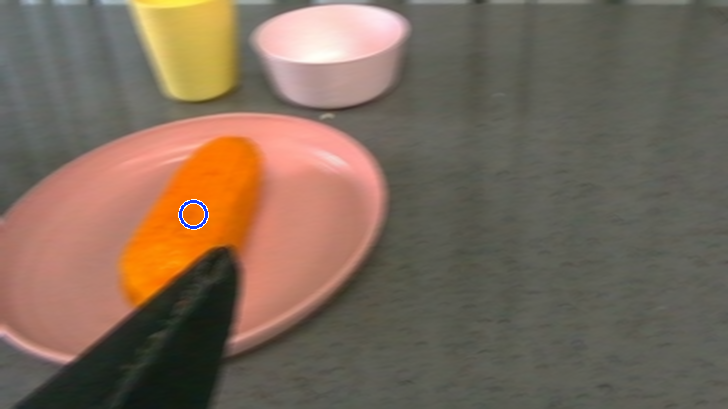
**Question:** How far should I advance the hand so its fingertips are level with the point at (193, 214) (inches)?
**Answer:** 6.1

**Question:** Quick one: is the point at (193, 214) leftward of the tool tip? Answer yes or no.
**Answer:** Yes.

